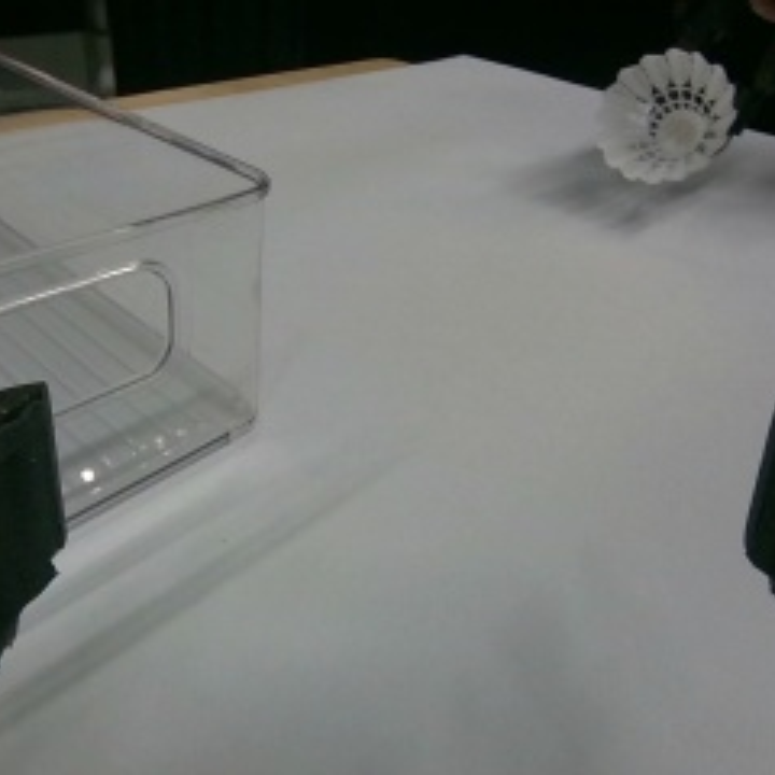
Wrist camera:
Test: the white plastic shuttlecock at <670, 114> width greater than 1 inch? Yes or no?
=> yes
